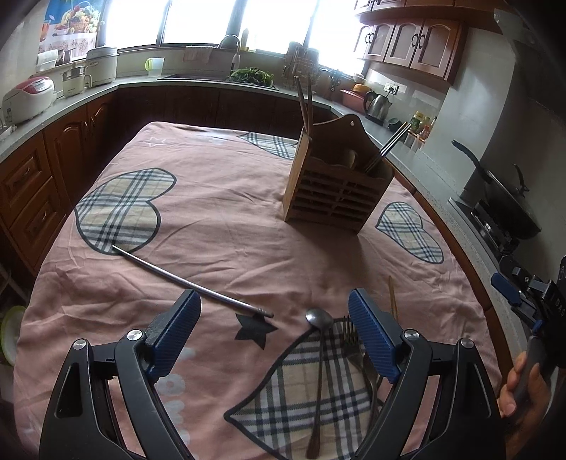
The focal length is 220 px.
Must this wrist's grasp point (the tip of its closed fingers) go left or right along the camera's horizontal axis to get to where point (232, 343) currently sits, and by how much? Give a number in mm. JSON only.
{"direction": "left", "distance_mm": 39}

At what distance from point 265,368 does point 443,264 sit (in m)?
0.43

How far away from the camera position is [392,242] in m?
0.38

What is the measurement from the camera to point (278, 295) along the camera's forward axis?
24.5 cm

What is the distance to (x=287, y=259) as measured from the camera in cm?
29.2

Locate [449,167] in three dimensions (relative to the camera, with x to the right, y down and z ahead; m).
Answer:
(0.793, -0.288, 0.708)

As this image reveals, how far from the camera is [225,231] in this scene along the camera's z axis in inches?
11.72

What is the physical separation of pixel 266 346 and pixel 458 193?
96.2 centimetres

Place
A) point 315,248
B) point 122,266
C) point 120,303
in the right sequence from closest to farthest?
point 120,303 → point 122,266 → point 315,248

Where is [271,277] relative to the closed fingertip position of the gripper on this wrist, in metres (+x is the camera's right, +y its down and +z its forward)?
(-0.001, 0.021, 0.133)

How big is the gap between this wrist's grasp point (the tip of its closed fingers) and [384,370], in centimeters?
8.2

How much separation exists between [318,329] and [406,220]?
37.1 cm

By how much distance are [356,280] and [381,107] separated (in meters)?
1.49

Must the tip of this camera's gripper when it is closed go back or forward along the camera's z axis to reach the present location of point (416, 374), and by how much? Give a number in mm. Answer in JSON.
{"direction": "back", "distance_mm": 82}

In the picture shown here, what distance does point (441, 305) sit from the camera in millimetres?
275

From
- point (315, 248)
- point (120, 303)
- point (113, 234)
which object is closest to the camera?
point (120, 303)

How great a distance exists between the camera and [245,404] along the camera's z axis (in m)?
0.15

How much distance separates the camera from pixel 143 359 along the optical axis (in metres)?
0.06

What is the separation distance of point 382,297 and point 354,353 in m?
0.10

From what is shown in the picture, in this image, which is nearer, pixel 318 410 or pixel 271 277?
pixel 318 410

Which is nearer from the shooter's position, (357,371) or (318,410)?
(318,410)

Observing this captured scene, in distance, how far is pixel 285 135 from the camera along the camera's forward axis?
4.452 feet

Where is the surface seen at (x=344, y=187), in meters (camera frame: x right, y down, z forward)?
(0.107, -0.067, 0.306)

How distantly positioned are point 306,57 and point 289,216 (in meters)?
1.60

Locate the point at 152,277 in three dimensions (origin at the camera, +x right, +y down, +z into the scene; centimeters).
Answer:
(-13.6, 5.1, 21.8)

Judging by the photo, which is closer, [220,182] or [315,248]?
[315,248]

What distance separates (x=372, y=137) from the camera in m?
0.83
